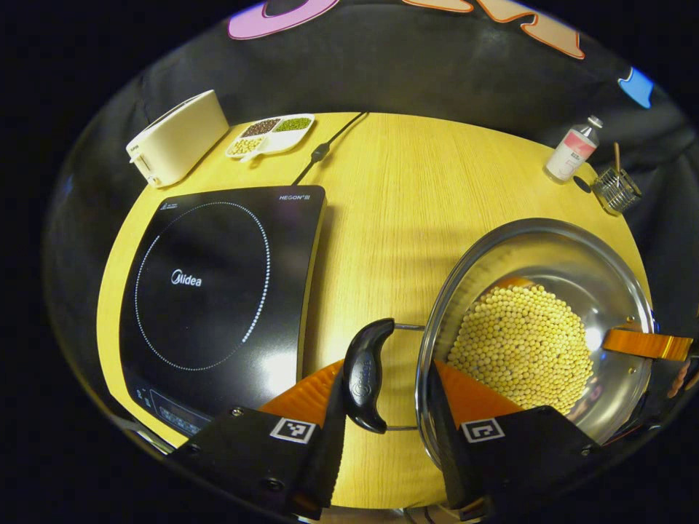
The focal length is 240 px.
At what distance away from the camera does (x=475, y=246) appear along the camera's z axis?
14.0cm

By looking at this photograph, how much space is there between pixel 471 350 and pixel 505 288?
0.073 meters

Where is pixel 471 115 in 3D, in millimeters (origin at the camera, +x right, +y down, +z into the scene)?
(228, -345, 334)

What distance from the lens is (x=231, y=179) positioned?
1.073 ft

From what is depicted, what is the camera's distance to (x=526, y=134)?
12.68 inches

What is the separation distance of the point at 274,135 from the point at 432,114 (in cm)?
31.7

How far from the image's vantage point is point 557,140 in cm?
29.4

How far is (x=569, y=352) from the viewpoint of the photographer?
13.2cm

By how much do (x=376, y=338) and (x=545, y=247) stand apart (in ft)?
0.552

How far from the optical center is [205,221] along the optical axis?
229mm

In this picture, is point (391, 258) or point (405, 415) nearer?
point (405, 415)

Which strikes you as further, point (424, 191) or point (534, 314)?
point (424, 191)

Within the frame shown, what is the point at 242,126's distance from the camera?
16.96 inches

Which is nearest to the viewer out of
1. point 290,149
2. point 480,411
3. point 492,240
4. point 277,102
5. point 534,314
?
point 480,411

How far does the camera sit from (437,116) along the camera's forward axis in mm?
367

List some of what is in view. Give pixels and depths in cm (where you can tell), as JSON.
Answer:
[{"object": "cream toaster", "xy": [175, 137]}, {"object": "desk", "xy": [397, 188], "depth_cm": 28.3}, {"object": "induction cooktop", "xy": [215, 291], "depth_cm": 19.0}, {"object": "steel pot", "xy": [542, 247], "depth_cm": 15.1}, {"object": "wire basket", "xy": [614, 191]}, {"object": "small bottle", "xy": [569, 155], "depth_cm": 20.1}]

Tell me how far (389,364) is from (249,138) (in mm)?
482

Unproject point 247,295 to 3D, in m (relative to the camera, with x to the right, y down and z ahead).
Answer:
(-0.089, 0.031, 0.186)
